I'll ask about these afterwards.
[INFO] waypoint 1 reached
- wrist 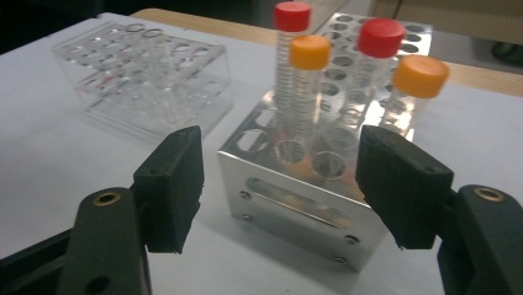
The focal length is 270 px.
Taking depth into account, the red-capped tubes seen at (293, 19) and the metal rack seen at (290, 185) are 0.091 meters apart.
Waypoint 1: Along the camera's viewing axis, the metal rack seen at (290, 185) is 0.145 meters out.
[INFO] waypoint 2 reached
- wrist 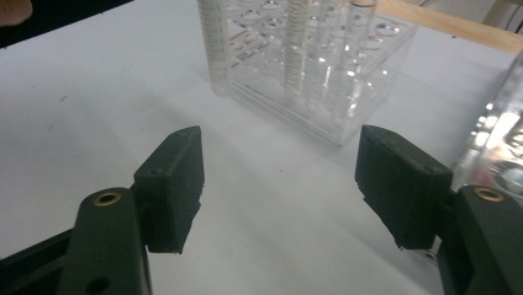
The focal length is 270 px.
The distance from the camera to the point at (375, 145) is 0.090 meters.
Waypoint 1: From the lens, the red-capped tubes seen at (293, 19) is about 0.145 meters away.
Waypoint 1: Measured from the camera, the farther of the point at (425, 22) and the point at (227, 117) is the point at (425, 22).
